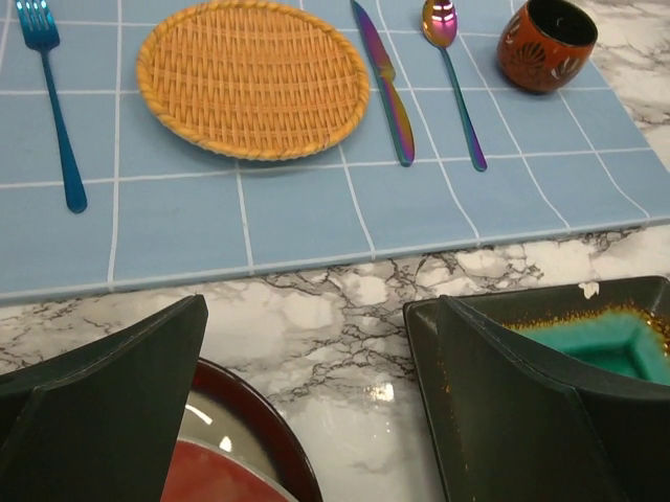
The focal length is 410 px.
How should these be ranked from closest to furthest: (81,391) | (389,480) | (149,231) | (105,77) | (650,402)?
(650,402) < (81,391) < (389,480) < (149,231) < (105,77)

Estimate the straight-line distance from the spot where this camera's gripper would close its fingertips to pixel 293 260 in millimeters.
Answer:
125

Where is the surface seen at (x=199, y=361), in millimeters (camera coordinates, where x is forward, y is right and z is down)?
(216, -73, 56)

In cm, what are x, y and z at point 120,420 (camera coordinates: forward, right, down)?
(9.2, -4.9, 3.8)

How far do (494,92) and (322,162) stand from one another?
201 mm

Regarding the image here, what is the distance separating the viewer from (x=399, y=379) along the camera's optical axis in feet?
0.827

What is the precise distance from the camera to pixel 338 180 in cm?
31.1

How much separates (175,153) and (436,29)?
0.284 meters

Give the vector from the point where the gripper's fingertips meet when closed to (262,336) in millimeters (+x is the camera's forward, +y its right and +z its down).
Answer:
(100, -40, 30)

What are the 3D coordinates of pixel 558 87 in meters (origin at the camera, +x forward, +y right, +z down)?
(0.393, 0.214, -0.163)

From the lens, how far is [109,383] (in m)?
0.087

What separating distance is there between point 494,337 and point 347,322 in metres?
0.167

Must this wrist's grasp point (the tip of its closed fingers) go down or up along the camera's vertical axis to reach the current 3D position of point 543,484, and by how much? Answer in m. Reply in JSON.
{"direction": "down", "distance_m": 0.023}

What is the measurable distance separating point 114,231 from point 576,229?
0.338 metres

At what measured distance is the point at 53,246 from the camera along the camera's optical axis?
0.815 ft

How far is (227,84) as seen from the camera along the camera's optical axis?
32.4 cm

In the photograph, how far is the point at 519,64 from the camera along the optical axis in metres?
0.378

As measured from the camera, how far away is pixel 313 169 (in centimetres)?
31.1

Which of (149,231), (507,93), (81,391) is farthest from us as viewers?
(507,93)

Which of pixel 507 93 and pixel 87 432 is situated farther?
pixel 507 93

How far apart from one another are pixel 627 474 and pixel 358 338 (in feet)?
0.677

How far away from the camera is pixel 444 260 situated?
0.976 feet

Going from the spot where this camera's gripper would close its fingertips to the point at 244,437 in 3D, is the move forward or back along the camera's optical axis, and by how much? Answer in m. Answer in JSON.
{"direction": "forward", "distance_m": 0.062}

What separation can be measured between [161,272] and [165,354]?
151mm

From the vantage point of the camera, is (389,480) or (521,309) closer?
(389,480)

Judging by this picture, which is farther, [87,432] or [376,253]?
[376,253]

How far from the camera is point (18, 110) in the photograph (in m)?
0.289
